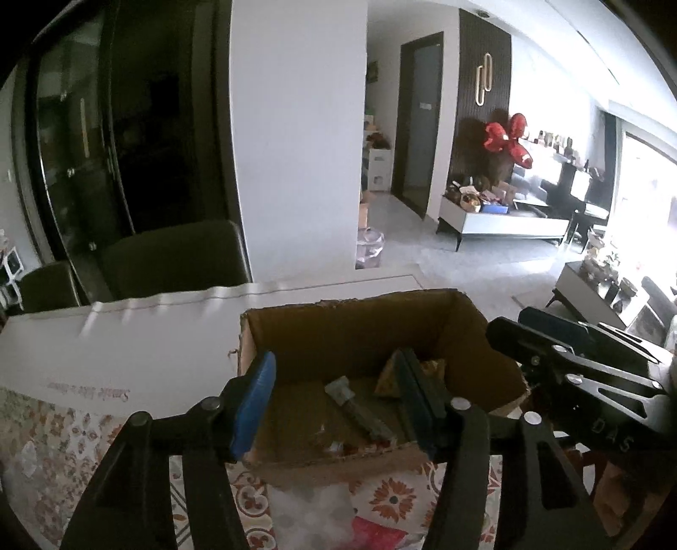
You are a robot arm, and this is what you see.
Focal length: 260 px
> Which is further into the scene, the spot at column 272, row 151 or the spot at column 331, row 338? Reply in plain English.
the spot at column 272, row 151
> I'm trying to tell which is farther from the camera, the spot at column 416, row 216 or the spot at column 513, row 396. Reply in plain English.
The farther one is the spot at column 416, row 216.
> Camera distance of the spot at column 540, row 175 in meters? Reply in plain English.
About 2.13 m.
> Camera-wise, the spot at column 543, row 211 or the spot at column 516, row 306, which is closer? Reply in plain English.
That would be the spot at column 516, row 306.
